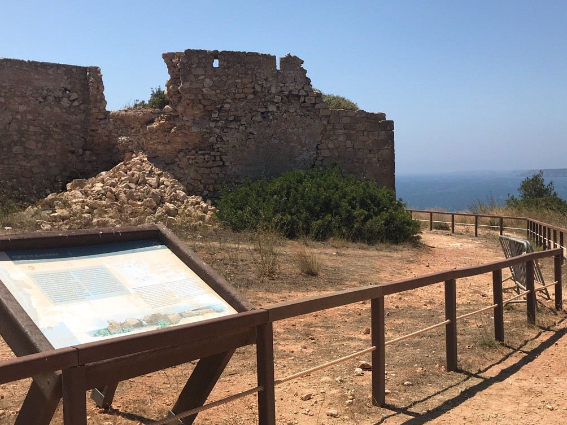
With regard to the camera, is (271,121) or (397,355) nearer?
(397,355)

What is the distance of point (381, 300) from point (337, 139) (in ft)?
38.5

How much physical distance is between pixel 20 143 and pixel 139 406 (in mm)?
11352

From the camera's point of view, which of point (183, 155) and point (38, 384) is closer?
point (38, 384)

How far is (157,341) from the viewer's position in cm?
255

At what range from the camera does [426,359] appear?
202 inches

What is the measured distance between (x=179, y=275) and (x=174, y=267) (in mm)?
106

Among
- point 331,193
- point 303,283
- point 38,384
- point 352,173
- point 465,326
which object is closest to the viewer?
point 38,384

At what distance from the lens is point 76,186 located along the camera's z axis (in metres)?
13.4

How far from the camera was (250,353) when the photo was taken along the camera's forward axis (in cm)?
543

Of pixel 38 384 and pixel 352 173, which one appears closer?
pixel 38 384

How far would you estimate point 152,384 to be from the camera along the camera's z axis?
465 centimetres

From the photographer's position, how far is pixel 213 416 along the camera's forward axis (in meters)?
4.03

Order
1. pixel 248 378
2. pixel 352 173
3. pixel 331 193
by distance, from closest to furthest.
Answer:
pixel 248 378
pixel 331 193
pixel 352 173

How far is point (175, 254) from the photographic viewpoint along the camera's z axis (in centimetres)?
376

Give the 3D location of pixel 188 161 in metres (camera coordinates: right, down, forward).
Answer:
(-2.56, -1.37, 14.36)

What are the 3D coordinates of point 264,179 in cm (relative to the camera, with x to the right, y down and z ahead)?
(-53, -91, 1452)

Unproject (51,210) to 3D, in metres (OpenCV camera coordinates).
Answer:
(-5.33, -0.05, 12.32)

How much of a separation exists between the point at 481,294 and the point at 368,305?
6.38 ft

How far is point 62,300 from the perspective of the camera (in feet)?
9.48

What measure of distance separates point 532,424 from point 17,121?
13385 millimetres

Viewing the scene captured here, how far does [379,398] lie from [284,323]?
2.63 meters

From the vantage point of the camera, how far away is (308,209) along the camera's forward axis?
12.8 m
